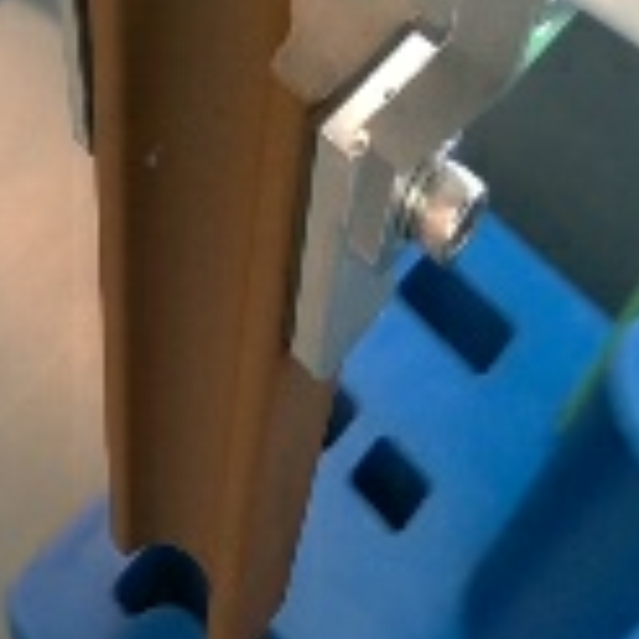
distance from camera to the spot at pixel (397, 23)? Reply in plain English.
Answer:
Estimated at 11.9 centimetres.
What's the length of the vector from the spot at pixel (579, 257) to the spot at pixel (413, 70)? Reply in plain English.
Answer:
Straight line: 29.9 centimetres.
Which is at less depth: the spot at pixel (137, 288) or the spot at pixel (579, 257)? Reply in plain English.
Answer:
The nearer one is the spot at pixel (137, 288).
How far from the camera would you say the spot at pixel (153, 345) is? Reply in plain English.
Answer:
Estimated at 17.6 centimetres.
